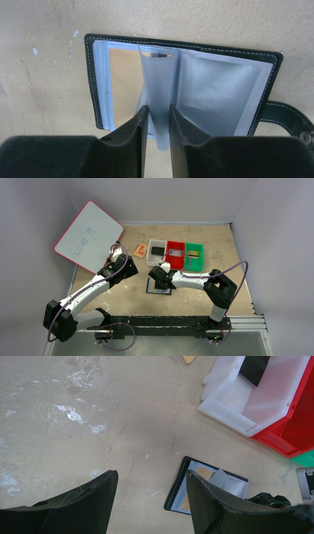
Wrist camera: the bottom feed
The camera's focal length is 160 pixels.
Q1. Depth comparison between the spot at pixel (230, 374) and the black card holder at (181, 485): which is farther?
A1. the black card holder at (181, 485)

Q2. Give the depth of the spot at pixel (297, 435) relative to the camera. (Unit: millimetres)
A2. roughly 325 millimetres

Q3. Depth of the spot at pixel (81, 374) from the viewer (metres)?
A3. roughly 0.221 metres

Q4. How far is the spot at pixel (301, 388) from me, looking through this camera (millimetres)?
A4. roughly 243 millimetres

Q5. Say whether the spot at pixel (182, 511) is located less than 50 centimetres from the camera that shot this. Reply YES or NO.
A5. YES

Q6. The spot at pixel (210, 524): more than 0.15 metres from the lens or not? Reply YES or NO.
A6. NO

